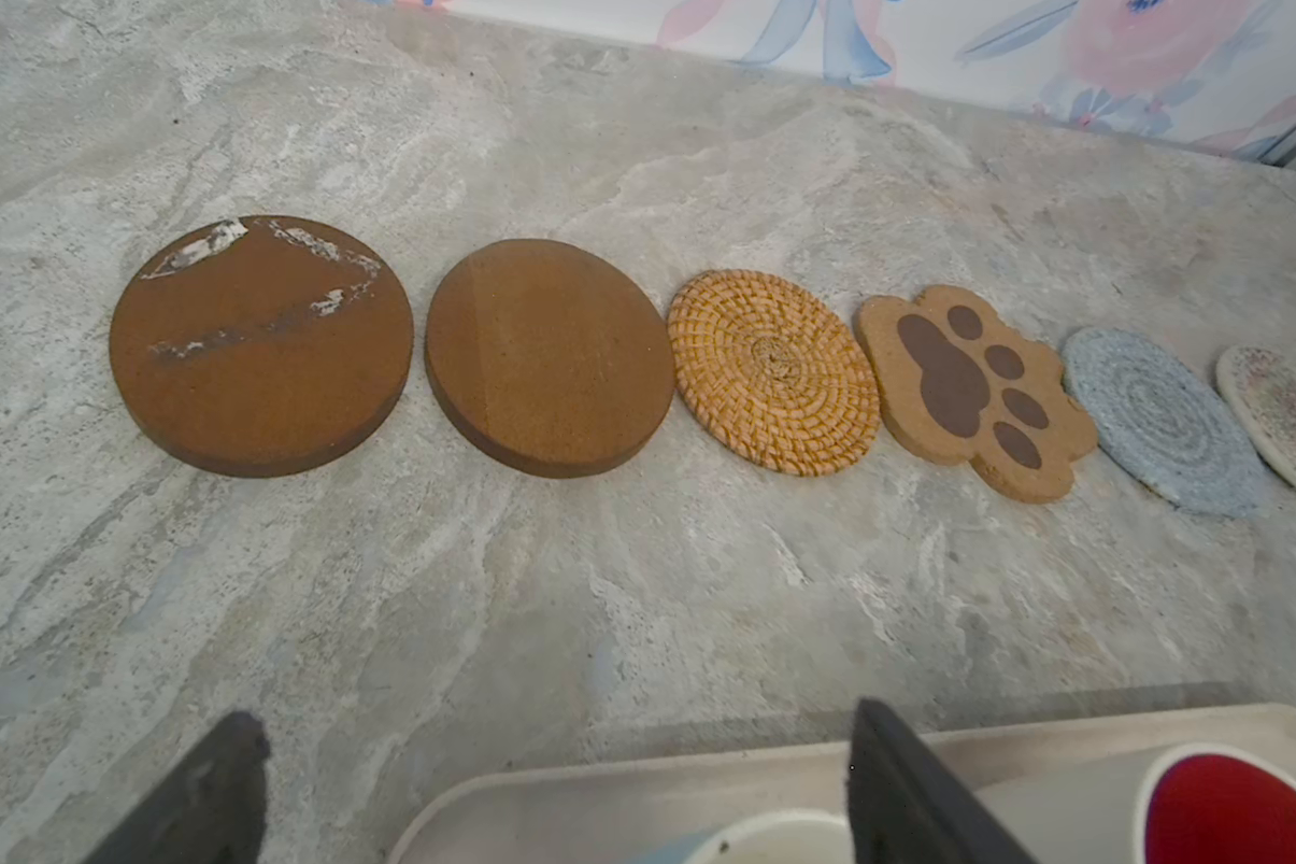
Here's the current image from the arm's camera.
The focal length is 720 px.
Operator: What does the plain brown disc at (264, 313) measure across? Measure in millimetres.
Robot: It's about 107 millimetres across.
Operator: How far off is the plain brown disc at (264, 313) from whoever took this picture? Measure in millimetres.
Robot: 280 millimetres from the camera.
